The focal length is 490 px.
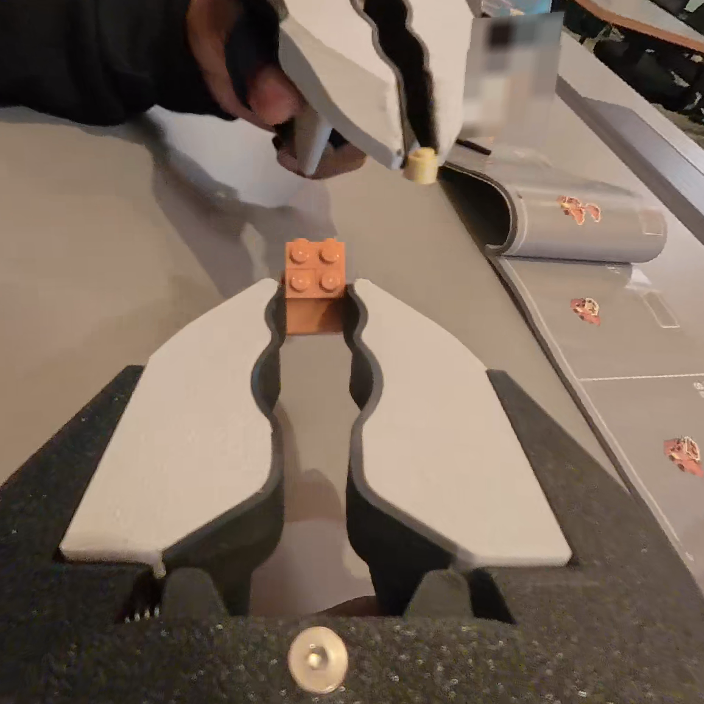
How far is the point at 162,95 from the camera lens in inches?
10.04

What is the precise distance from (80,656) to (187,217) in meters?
0.23

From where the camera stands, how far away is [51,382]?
17.4 centimetres

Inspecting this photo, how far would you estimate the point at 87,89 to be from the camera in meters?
0.25

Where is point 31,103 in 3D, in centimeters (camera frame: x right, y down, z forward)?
(-18.1, -14.0, 25.3)

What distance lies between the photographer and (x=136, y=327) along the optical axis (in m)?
0.20

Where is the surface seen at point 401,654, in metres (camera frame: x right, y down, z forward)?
(0.005, 0.030, 0.053)

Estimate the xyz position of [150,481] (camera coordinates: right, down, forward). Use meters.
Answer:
(-0.030, 0.019, 0.071)

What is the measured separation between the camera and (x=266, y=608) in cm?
15.9

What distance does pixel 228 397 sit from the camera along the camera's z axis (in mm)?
86

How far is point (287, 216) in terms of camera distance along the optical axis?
27.8cm

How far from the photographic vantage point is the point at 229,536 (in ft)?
0.22

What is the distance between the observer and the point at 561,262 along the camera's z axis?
33.7 centimetres
